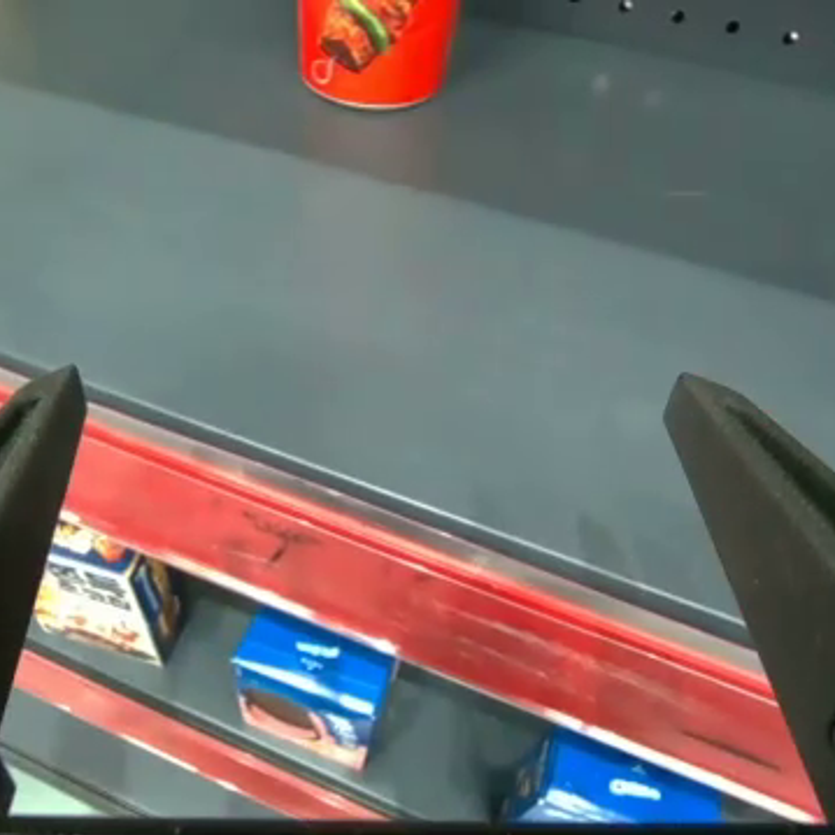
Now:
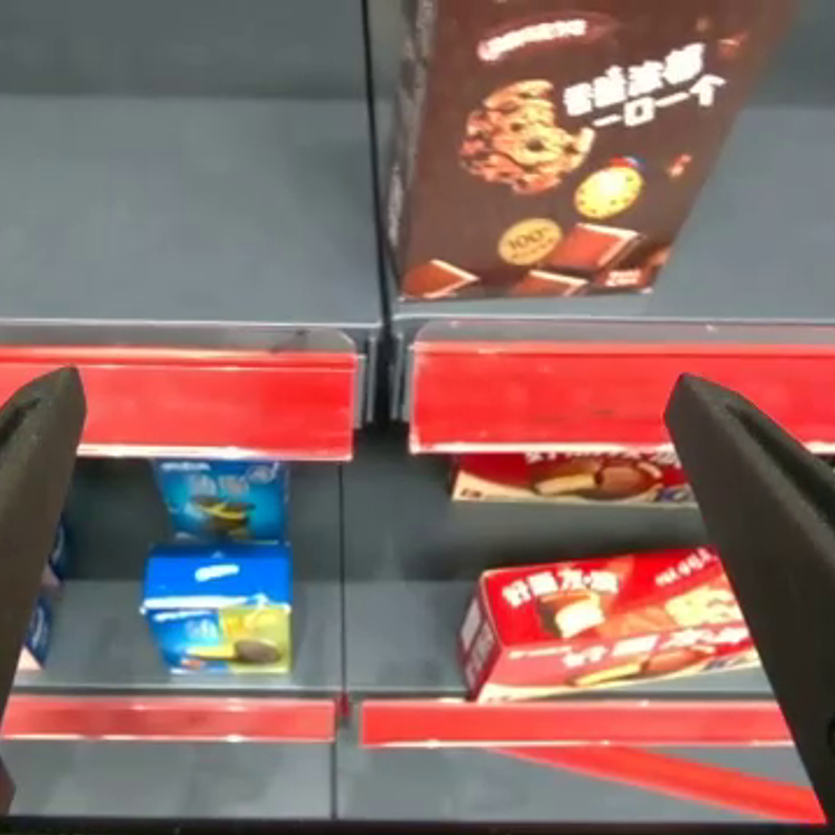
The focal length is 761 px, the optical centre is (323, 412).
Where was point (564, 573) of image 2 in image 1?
out of view
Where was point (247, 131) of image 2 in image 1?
out of view
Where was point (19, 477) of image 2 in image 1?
on the gripper
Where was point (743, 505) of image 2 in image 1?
on the gripper
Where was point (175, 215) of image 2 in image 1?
out of view
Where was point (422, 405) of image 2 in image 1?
out of view
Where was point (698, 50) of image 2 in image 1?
out of view
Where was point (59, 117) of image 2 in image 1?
[734, 309]
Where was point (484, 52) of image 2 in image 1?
out of view
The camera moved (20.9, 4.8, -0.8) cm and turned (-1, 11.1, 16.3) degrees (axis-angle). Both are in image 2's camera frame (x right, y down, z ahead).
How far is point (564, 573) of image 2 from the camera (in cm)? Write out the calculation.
In image 1: out of view, so can't triangulate
Estimated depth ≈ 53.0 cm
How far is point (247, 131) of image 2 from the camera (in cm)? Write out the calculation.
In image 1: out of view, so can't triangulate
Estimated depth ≈ 34.2 cm
